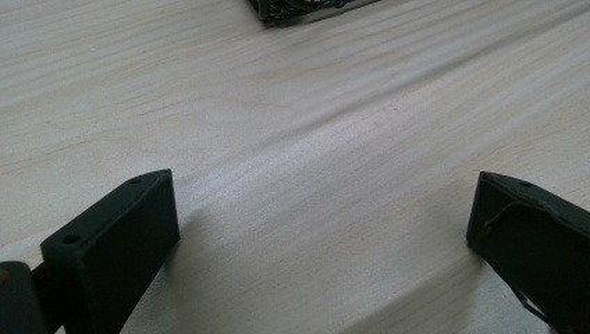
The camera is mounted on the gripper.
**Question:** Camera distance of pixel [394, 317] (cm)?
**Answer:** 8.9

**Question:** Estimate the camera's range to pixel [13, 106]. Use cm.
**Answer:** 12.4

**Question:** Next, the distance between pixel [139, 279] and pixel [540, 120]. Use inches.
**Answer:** 5.9

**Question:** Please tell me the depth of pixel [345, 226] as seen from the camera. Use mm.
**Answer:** 101

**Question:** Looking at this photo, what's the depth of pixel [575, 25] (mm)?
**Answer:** 142

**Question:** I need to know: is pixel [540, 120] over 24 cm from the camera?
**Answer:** no

